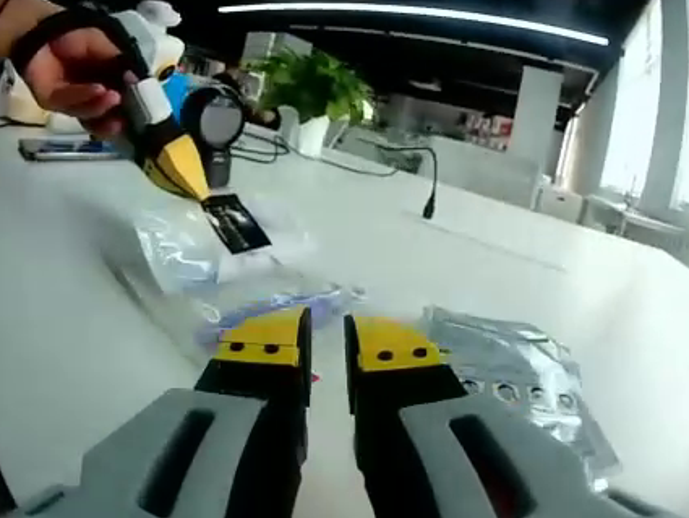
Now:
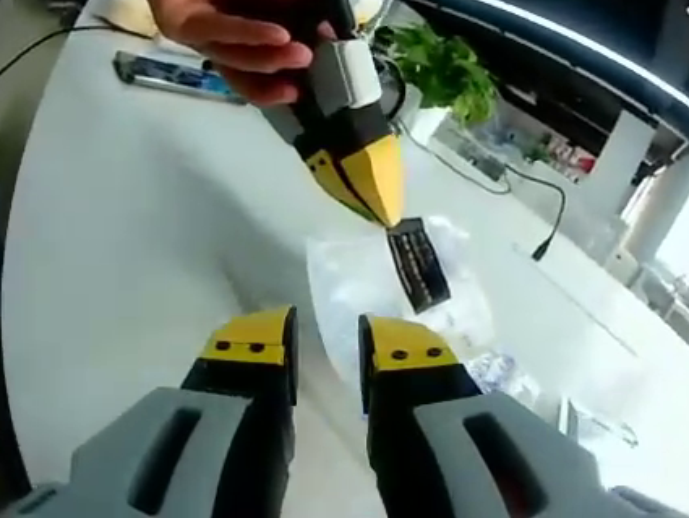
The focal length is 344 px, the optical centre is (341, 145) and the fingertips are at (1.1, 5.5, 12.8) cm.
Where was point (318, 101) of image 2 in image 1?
[135, 126]
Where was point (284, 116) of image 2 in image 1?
[125, 144]
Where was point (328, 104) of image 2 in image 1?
[139, 126]
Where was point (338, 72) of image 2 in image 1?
[136, 102]
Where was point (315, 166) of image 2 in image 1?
[148, 172]
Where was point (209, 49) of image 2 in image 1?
[69, 110]
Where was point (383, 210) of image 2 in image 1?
[192, 188]
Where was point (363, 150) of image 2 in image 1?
[164, 149]
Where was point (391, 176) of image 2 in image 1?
[188, 161]
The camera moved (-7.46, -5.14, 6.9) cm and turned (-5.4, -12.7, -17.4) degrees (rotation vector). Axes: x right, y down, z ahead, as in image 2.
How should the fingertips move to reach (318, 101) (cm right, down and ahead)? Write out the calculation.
In image 1: (135, 126)
Lens distortion: too large to triangulate
Estimated depth ~ 17.1 cm
Right of the camera = (x - centre x) * depth / focal length = (318 - 341) * 17.1 / 344 = -1.1 cm
Down from the camera = (y - centre y) * depth / focal length = (101 - 145) * 17.1 / 344 = -2.2 cm
From the fingertips = (right, down, depth) - fingertips = (-1.1, -2.2, 17.1) - (1.1, 5.5, 12.8) = (-2.2, -7.7, 4.3) cm
Between the fingers? no
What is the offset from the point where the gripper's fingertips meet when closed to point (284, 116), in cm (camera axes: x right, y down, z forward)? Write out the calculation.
In image 1: (125, 144)
Lens distortion: too large to triangulate
Estimated depth ~ 19.5 cm
Right of the camera = (x - centre x) * depth / focal length = (284 - 341) * 19.5 / 344 = -3.2 cm
Down from the camera = (y - centre y) * depth / focal length = (116 - 145) * 19.5 / 344 = -1.6 cm
From the fingertips = (right, down, depth) - fingertips = (-3.2, -1.6, 19.5) - (1.1, 5.5, 12.8) = (-4.3, -7.1, 6.7) cm
Between the fingers? no
